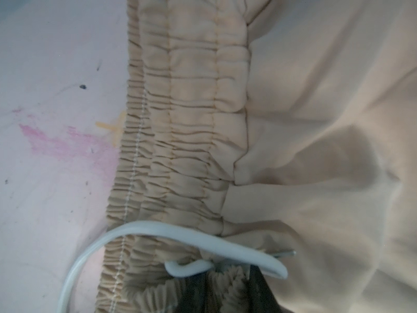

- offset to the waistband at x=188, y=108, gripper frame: 1.7 centimeters left, 7.4 centimeters up, 2.8 centimeters forward
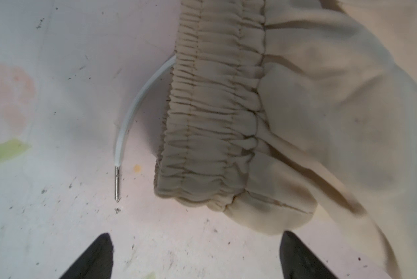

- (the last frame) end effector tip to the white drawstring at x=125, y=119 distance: 7.5 centimeters
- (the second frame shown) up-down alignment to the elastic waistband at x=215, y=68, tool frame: 4.9 centimeters up
